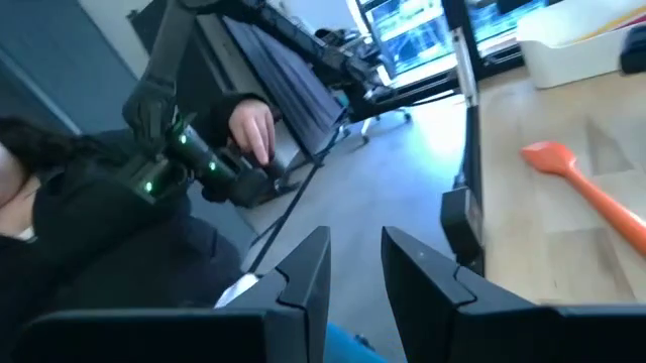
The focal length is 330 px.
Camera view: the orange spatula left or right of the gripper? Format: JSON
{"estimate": "right"}

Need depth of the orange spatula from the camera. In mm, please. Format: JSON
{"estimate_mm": 359}

